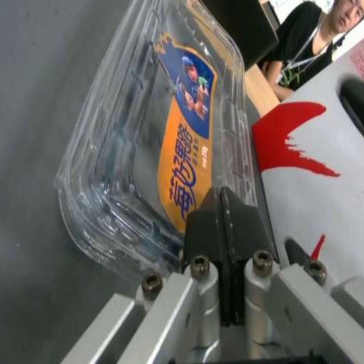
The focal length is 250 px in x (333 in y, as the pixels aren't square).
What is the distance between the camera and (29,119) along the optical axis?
0.369 feet

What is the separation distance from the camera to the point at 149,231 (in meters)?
0.135

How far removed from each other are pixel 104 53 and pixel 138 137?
5.5 centimetres

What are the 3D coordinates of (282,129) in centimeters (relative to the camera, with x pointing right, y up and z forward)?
(13.0, 5.1, 31.1)

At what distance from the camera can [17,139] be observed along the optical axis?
0.345 ft

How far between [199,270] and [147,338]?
0.030 meters

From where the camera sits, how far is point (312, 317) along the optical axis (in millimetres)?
69

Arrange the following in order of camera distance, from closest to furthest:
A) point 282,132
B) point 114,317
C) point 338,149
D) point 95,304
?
point 114,317
point 95,304
point 338,149
point 282,132

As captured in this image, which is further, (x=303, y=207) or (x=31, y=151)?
(x=303, y=207)

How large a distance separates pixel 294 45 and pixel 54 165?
182.0 centimetres

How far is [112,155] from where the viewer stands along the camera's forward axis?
0.140 m

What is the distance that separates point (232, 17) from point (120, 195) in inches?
15.83

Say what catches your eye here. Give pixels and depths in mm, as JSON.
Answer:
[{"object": "bag", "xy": [340, 203], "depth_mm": 223}]

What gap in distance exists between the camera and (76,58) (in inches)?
5.84

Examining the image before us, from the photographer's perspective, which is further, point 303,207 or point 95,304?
point 303,207

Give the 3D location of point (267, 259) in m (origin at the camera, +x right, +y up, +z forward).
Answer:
(0.034, -0.023, 0.095)

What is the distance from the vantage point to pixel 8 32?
12.1 cm

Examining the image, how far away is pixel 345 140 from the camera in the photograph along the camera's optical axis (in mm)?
240
